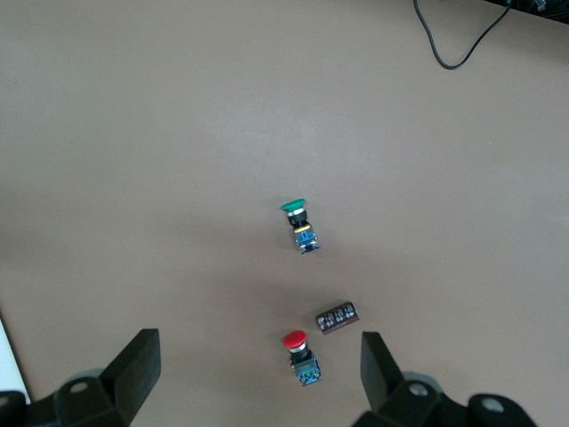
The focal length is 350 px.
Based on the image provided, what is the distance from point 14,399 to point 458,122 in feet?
1.920

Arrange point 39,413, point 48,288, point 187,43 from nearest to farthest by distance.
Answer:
point 39,413
point 187,43
point 48,288

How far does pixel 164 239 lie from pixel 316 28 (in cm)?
40.3

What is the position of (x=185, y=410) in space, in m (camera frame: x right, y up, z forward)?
(-0.170, -0.328, 0.572)

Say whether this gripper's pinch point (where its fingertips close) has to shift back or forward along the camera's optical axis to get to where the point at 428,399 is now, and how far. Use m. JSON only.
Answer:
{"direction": "back", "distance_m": 0.064}

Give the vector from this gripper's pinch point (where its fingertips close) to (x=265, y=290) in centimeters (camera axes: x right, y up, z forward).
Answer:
(-2.3, -6.2, 39.0)

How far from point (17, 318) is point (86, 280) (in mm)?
132

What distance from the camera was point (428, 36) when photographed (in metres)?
0.517

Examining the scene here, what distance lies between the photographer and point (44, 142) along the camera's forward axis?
531 mm

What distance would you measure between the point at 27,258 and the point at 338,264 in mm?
500

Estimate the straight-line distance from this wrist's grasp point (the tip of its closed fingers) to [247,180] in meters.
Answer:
0.393

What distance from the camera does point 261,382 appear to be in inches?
22.39

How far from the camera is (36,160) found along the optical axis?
533mm

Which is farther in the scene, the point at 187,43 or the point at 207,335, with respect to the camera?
the point at 207,335

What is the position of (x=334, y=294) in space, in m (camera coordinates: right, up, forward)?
(0.077, -0.129, 0.555)

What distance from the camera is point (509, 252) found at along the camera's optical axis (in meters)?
0.548

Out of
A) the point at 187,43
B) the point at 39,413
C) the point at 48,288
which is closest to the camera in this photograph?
the point at 39,413

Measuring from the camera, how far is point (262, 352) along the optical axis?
22.19 inches

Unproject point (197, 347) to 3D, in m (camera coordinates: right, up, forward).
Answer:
(-0.146, -0.217, 0.562)

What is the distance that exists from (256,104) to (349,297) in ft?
1.109

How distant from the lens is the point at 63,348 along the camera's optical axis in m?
0.561

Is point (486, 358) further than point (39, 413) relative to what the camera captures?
Yes

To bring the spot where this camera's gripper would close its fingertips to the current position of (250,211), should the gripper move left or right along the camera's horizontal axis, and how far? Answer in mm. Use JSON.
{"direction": "left", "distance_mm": 46}

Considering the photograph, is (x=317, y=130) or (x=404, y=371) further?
(x=404, y=371)

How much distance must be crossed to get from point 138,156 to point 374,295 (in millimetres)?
435

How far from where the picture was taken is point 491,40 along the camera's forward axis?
20.42 inches

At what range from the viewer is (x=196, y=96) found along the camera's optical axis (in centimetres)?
52.5
